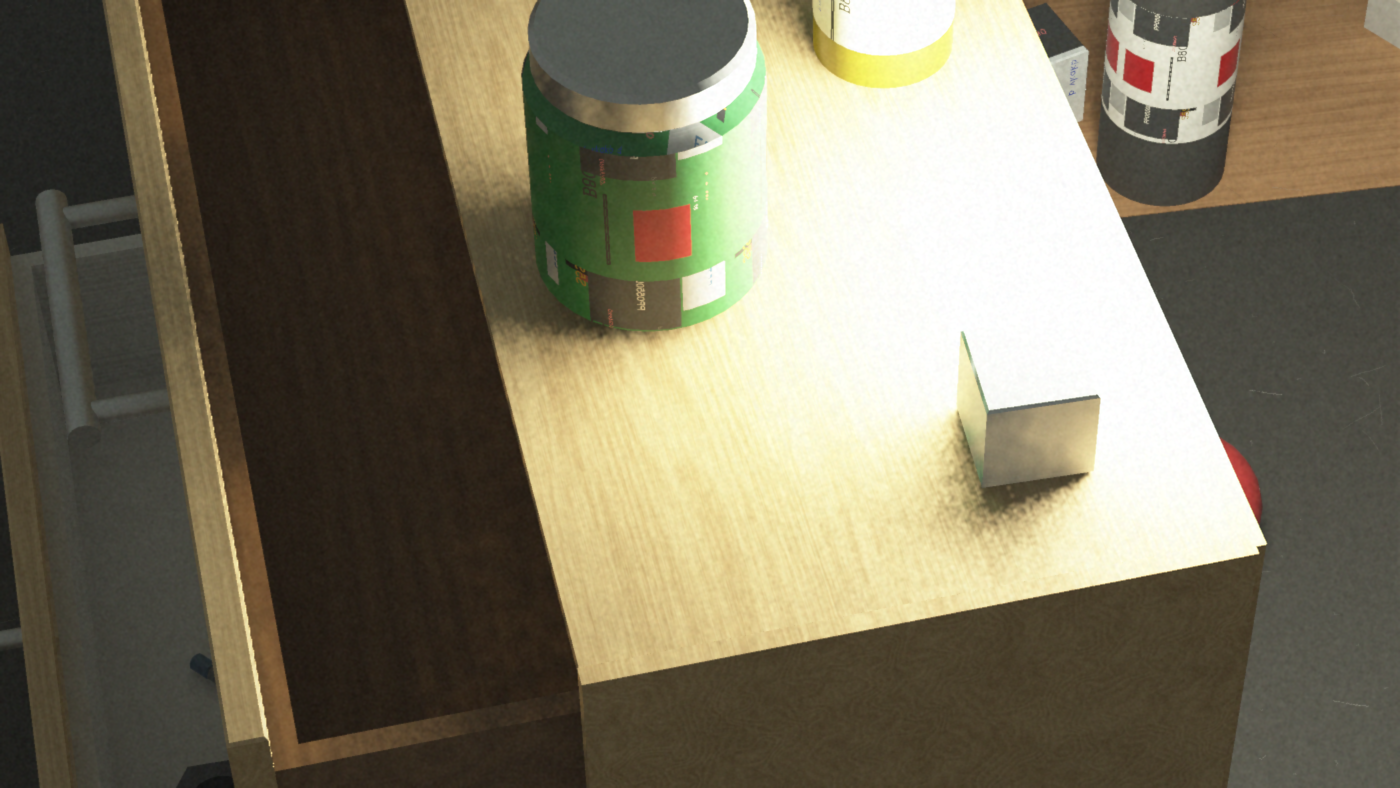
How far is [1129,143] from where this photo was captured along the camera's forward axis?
153.2cm

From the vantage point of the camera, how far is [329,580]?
111.7cm

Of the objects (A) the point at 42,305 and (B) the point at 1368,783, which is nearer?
(B) the point at 1368,783

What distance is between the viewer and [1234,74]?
1514 millimetres

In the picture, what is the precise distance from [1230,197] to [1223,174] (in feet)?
0.051

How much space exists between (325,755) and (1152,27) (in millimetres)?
649

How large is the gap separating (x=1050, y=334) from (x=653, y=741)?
16.8 centimetres

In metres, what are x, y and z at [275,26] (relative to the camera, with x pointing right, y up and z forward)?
(-0.165, 0.143, 1.306)

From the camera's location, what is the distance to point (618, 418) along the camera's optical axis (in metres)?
1.020

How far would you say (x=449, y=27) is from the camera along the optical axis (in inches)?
45.00

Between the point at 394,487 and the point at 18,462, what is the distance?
9.36 inches

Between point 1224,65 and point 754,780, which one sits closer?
point 754,780

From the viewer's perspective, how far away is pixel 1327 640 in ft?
4.527

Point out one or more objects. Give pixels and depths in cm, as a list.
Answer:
- jar (646,157): 98.2 cm

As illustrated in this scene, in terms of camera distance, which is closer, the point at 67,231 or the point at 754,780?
the point at 754,780

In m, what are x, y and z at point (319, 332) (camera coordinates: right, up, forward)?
(-0.135, 0.022, 1.194)

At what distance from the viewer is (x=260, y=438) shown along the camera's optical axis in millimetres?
1161

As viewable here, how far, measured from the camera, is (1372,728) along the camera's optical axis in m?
1.349
